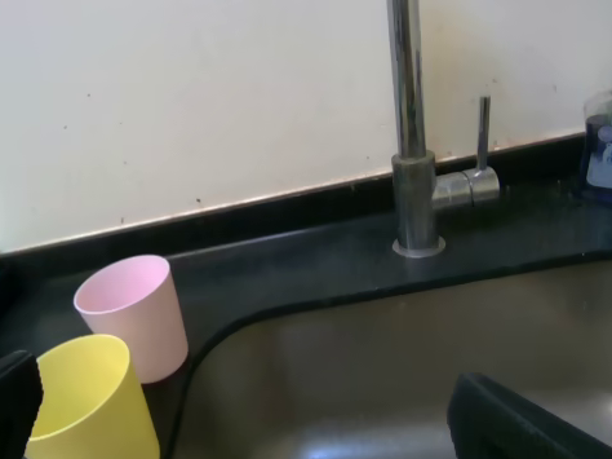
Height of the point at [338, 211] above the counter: 16 millimetres
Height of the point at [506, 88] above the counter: 106 millimetres
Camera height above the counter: 242 millimetres
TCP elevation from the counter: 167 millimetres
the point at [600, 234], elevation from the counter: 0 millimetres
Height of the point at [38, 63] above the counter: 241 millimetres
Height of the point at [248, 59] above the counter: 193 millimetres
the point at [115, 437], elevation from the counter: 63 millimetres
